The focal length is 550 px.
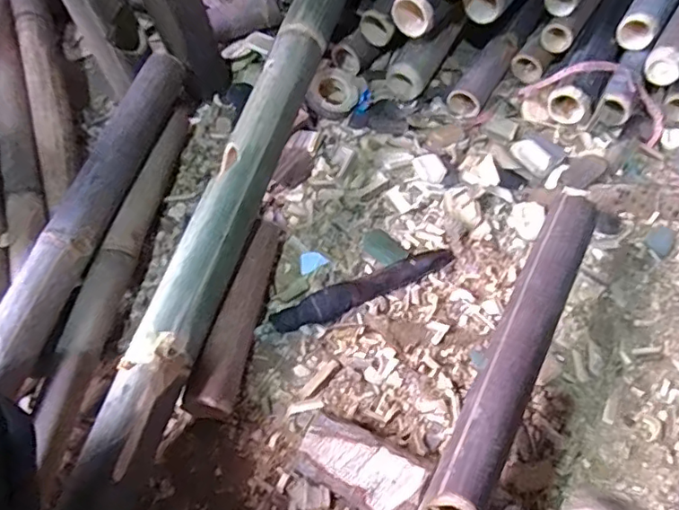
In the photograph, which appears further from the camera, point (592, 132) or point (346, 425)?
point (592, 132)

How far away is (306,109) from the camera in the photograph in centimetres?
85.0

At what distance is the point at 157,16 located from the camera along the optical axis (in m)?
0.752

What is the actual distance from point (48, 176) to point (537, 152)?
27.08 inches

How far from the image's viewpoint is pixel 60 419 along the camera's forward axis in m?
0.593

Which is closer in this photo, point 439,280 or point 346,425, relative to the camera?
point 346,425

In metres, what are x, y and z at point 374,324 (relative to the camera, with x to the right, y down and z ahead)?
(0.044, 0.087, 0.680)

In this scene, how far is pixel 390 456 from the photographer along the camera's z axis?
562 millimetres

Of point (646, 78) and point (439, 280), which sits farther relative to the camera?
point (646, 78)

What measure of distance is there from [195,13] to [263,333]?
462 millimetres

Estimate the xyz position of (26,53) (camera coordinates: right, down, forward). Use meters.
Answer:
(-0.445, -0.287, 0.807)

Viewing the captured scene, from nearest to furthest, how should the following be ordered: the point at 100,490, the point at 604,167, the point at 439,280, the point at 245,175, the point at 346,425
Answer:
the point at 100,490
the point at 346,425
the point at 245,175
the point at 439,280
the point at 604,167

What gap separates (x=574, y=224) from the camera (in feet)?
2.086

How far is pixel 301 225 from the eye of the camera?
767mm

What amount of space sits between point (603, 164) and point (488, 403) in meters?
0.460

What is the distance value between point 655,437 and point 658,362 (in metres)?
0.096

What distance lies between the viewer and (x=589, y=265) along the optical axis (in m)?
0.731

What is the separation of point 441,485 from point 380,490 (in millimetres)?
67

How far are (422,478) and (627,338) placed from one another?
0.337 metres

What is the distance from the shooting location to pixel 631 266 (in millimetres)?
731

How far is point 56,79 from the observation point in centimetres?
79.5

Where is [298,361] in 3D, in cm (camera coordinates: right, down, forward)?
(-4.9, 12.9, 66.6)

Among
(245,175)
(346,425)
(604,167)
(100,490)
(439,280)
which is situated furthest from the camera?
(604,167)
